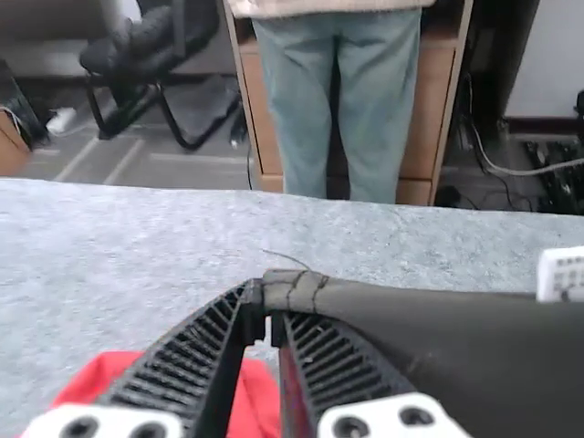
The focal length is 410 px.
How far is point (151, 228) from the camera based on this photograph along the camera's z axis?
1.364ft

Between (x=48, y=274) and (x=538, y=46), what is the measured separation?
1.34 meters

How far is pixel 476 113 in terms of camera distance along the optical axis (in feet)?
4.88

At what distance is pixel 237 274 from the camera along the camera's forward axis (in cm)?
36.1

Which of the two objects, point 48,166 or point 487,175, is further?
point 48,166

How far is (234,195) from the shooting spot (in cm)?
43.7

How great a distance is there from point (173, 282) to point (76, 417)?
0.30 m

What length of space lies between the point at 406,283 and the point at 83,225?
32.2 cm

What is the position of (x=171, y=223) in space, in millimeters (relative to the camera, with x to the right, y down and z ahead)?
(-112, 8, 418)

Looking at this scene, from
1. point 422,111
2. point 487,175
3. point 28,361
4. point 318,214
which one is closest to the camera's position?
point 28,361

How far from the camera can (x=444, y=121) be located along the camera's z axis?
1.07 meters

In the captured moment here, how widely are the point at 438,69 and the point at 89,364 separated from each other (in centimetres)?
95.3

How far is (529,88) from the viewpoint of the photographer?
1.27 meters

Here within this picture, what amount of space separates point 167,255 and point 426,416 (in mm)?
341

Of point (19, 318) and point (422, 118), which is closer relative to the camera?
point (19, 318)

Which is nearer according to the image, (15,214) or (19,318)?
(19,318)

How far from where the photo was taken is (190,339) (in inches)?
3.83

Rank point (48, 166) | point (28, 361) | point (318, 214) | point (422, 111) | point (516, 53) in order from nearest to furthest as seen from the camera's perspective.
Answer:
point (28, 361), point (318, 214), point (422, 111), point (516, 53), point (48, 166)

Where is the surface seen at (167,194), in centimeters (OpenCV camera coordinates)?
(-12.5, -2.2, 45.0)

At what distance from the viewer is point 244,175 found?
161.0 cm

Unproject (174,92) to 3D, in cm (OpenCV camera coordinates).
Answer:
(-55.5, -62.7, 214.0)

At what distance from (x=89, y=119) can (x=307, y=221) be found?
194.7 centimetres

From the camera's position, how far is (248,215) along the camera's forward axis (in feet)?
1.36
